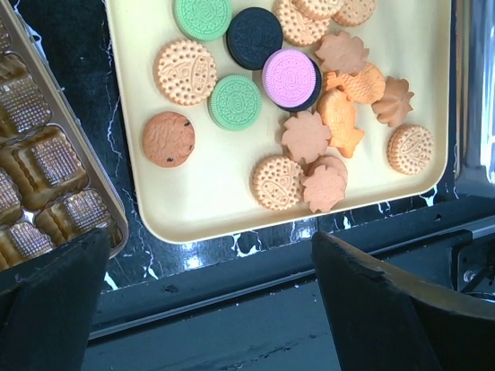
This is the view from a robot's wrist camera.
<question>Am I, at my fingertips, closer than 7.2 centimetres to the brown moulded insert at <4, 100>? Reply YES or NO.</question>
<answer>NO</answer>
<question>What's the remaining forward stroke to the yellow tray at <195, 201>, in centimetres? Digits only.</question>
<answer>10.3</answer>
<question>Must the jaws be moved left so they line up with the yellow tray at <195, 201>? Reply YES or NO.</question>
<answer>YES</answer>
